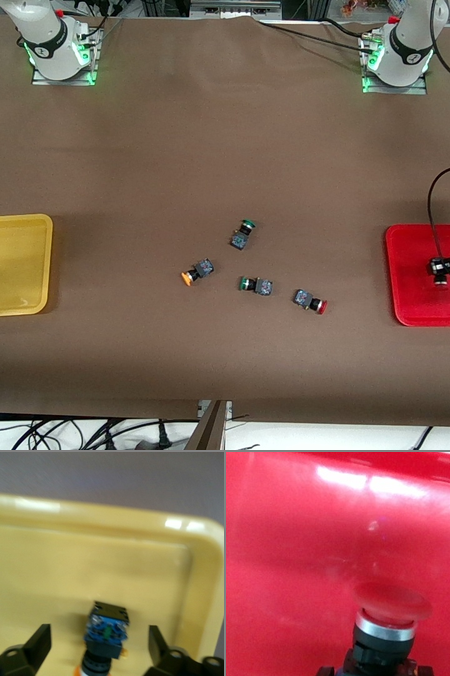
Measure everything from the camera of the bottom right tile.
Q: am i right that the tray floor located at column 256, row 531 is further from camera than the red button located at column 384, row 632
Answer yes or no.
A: Yes.
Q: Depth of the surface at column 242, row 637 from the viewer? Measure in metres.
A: About 0.23 metres from the camera.
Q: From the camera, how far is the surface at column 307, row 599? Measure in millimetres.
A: Estimated at 215 millimetres.
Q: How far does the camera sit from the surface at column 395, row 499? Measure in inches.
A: That's 8 inches.
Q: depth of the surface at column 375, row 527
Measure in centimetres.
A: Roughly 20 centimetres.
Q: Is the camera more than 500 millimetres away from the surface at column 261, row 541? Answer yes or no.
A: No.
